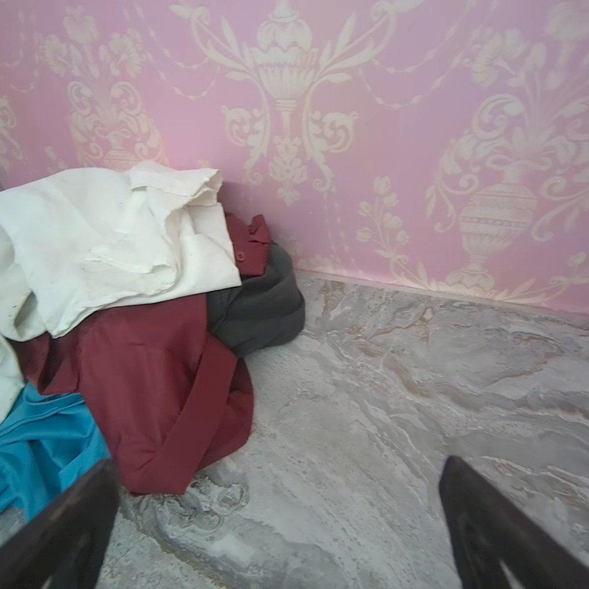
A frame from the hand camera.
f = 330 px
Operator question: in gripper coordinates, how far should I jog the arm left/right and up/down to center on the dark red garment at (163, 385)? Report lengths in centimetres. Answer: The gripper should go 9.2 cm left and 10.9 cm down.
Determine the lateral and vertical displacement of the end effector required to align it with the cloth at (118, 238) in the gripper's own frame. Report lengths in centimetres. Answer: The sideways and vertical offset from the gripper's axis to the cloth at (118, 238) is 17.0 cm left and 3.2 cm down.
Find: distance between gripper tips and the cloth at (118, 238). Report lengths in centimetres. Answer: roughly 33.8 cm
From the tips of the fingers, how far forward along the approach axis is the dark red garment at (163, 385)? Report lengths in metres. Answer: Close to 0.156 m.
